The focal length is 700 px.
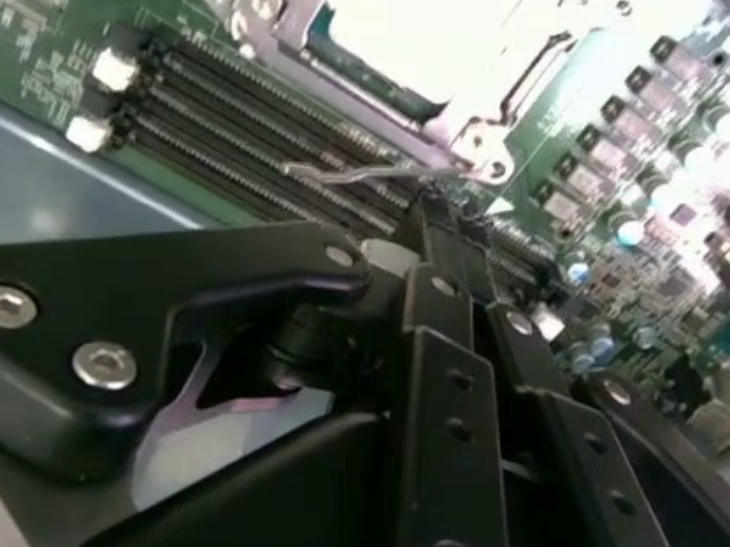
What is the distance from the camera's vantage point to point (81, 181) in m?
0.204

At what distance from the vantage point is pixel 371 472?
79 millimetres

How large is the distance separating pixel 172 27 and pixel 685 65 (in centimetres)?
14.1

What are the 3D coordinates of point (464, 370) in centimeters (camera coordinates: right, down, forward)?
(1.4, 1.3, 9.4)

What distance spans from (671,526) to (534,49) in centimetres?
13.2

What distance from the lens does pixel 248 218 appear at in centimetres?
22.2

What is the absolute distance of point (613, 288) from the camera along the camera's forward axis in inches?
9.07

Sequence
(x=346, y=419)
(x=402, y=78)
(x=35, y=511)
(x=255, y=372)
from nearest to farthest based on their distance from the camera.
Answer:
(x=35, y=511)
(x=346, y=419)
(x=255, y=372)
(x=402, y=78)

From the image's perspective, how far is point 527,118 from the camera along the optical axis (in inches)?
7.97

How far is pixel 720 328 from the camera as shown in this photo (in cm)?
23.6

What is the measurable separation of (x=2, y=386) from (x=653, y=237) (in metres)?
0.200

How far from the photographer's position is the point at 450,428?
0.083 metres

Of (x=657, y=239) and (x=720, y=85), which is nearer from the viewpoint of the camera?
(x=720, y=85)

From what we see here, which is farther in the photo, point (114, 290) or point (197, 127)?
point (197, 127)

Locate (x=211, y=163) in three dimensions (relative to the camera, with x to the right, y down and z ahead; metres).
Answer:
(-0.046, -0.033, 0.213)

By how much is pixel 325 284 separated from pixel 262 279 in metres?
0.011

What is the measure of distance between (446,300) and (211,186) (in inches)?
4.77

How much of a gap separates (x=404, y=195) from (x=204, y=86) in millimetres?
66

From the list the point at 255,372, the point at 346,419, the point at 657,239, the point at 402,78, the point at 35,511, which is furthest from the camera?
the point at 657,239

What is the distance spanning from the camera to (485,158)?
20.4 centimetres

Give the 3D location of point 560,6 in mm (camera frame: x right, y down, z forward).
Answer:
(51, -70, 181)

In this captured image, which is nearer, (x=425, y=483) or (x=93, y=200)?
(x=425, y=483)

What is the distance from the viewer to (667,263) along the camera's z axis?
225 mm
